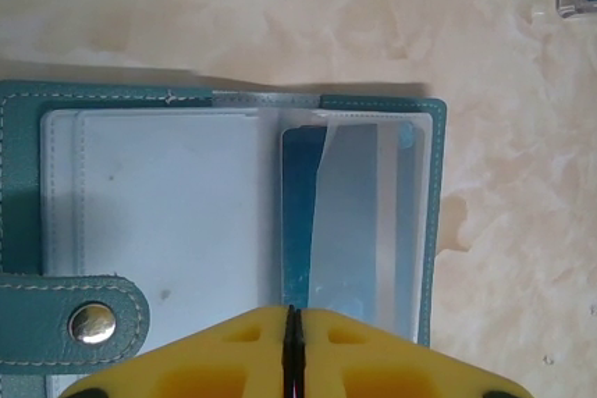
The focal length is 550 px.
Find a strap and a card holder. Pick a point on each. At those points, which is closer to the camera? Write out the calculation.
Strap: at (11, 317), depth ≈ 11.5 cm
Card holder: at (181, 237), depth ≈ 15.3 cm
Comparison: 11.5 < 15.3
Answer: strap
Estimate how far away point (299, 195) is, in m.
0.173
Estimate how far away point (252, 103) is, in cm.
16.7
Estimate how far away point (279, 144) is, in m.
0.168
